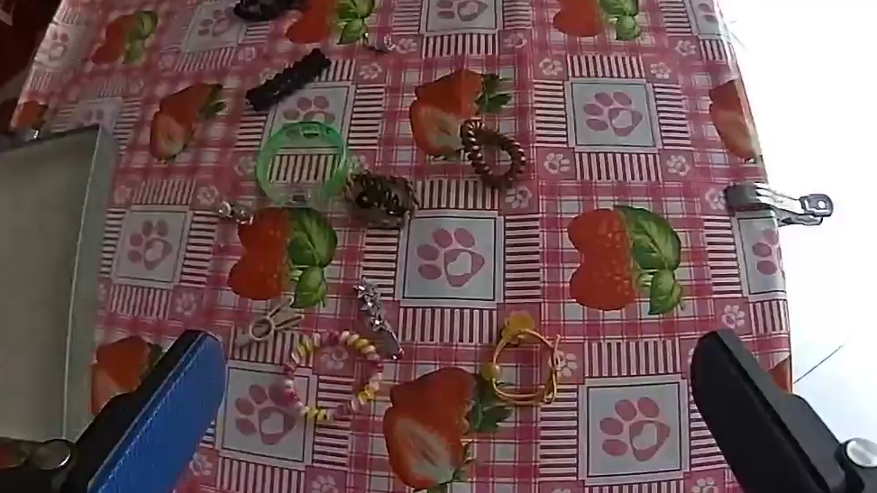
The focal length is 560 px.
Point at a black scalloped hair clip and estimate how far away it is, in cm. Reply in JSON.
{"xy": [313, 65], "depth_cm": 47.8}
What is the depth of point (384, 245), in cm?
40.1
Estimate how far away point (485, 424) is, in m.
0.338
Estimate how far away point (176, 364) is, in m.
0.095
